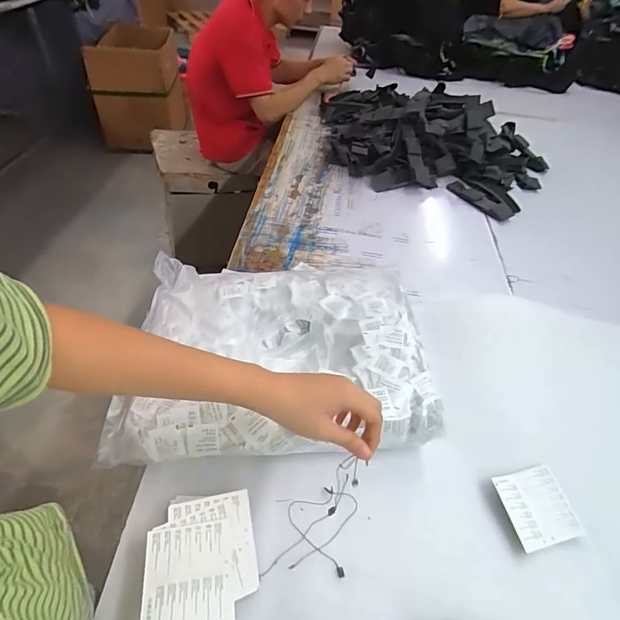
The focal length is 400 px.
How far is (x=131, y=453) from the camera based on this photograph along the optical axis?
0.52 meters

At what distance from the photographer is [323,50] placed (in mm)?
2302

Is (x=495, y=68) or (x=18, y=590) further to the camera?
(x=495, y=68)

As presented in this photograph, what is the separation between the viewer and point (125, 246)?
2.26 meters

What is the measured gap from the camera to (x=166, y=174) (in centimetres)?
162.1

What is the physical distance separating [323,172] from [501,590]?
102.7 cm

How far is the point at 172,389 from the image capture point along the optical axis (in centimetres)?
37.7

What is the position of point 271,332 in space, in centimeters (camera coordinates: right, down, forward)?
(-6.1, 3.6, 64.1)

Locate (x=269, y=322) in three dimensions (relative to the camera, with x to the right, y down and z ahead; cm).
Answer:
(-6.3, 1.9, 62.9)

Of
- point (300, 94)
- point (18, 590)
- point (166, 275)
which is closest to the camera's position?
point (18, 590)

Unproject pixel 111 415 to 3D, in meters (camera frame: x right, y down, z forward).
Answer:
(-0.271, 0.144, 0.552)

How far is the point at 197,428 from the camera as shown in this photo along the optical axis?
1.695 ft

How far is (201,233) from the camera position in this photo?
2.24m

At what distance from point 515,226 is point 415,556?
878 millimetres

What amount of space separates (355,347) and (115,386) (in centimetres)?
34.5

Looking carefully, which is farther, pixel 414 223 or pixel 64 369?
pixel 414 223

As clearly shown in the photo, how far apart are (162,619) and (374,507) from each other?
267 mm

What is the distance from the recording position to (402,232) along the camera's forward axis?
0.98 m

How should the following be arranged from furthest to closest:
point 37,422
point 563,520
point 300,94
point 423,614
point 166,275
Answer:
point 300,94
point 37,422
point 166,275
point 563,520
point 423,614

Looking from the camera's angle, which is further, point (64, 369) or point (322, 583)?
point (322, 583)

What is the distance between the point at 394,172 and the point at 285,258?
0.48 m

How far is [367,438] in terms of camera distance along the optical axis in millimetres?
400

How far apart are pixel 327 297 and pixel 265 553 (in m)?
0.38
